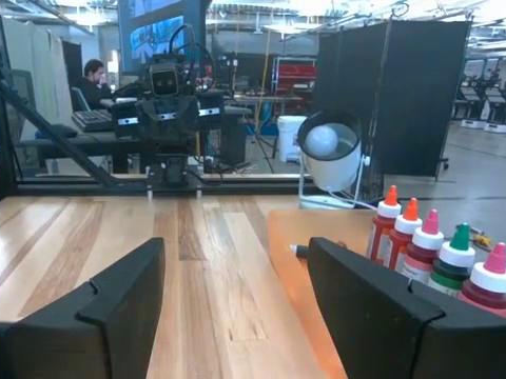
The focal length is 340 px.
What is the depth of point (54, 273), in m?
0.45
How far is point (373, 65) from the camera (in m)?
3.44
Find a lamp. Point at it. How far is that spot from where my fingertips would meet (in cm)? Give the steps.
Where the fingertips would meet: at (237, 249), depth ≈ 10.9 cm
Lamp: at (333, 161), depth ≈ 62.6 cm
Ahead = object depth - fingertip depth = 62.6 - 10.9 = 51.7 cm
Right of the fingertips ≈ 22.5 cm
Down from the fingertips ≈ -7.3 cm
Distance = √(ahead² + right² + down²) = √(51.7² + 22.5² + (-7.3)²) = 56.9 cm
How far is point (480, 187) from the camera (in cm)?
358.3
